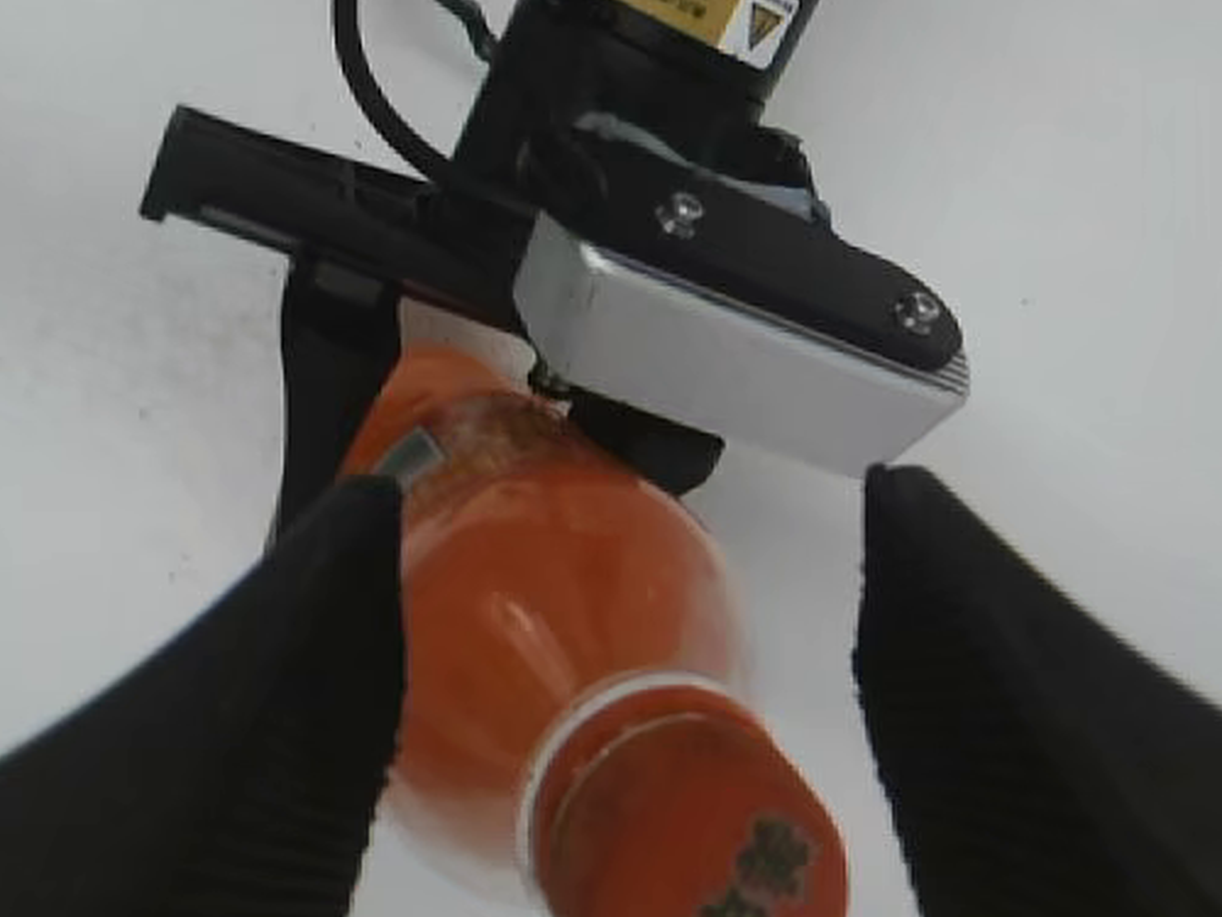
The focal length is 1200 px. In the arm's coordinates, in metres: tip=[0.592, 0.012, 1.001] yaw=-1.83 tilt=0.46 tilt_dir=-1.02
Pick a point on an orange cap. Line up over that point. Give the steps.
Orange cap: at (697, 847)
Where the gripper would land: (555, 492)
Error right in the image ≈ 0.001 m
Error up in the image ≈ -0.024 m
Image right, in the arm's axes = (cos(yaw), sin(yaw)) = (cos(-1.83), sin(-1.83)) = (-0.256, -0.967)
Image up, in the arm's axes = (-sin(yaw), cos(yaw)) = (0.967, -0.256)
Move = error right × image right + error up × image up = 0.001 × (-0.256, -0.967) + (-0.024) × (0.967, -0.256) = (-0.023, 0.005) m
Goal = tip + move = (0.592, 0.012) + (-0.023, 0.005) = (0.569, 0.017) m
Length of the move = √((-0.023)² + 0.005²) = 0.024 m
Already lined up (within 0.02 m)? 0.024 ≥ 0.02, so no
